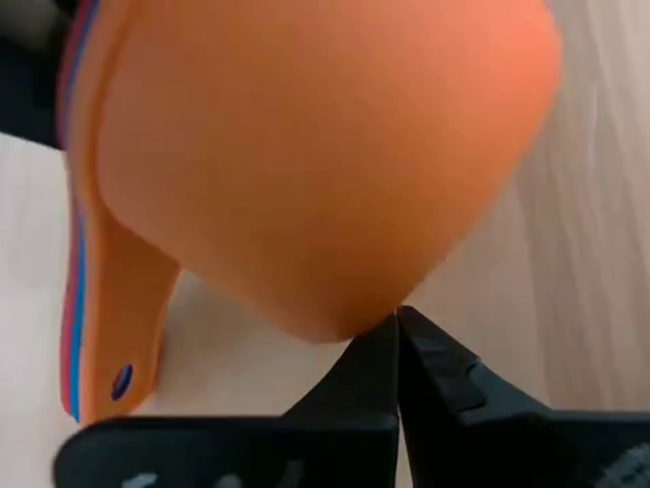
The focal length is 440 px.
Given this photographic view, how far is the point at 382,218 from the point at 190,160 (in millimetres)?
31

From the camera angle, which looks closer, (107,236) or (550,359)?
(107,236)

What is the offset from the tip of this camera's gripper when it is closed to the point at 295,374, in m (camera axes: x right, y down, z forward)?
(-0.026, 0.019, 0.020)

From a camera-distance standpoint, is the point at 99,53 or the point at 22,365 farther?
the point at 22,365

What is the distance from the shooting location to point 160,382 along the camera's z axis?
0.139m

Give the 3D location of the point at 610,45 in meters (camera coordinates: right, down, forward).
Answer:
(0.084, -0.059, 0.124)

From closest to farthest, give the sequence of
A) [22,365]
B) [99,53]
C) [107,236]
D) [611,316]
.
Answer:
[99,53] → [107,236] → [611,316] → [22,365]

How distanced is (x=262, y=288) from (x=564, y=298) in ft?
0.265

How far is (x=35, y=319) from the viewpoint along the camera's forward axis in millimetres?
160

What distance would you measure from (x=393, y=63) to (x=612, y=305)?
0.296 feet

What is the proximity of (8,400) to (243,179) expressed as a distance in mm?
142

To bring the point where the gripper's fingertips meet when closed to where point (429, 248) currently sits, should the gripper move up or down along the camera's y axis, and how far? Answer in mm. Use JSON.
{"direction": "up", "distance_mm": 18}

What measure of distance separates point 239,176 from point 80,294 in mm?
51

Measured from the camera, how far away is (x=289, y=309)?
85mm

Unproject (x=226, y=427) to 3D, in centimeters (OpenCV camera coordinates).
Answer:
(-0.8, 1.5, 3.6)

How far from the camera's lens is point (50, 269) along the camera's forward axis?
163 millimetres

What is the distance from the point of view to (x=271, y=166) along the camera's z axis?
6.6cm

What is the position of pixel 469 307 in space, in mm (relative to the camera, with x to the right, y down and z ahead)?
(40, 17, 118)

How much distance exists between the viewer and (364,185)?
6.6cm

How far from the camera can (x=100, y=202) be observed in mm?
80

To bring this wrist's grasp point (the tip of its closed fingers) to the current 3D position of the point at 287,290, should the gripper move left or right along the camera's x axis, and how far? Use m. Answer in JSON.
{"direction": "left", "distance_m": 0.024}

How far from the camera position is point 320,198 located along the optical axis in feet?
0.223

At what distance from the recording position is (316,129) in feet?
0.207

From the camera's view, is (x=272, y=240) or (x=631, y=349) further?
(x=631, y=349)

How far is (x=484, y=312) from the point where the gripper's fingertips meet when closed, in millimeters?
27

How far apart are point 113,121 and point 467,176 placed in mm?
55

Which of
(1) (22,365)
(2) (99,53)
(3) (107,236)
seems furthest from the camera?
(1) (22,365)
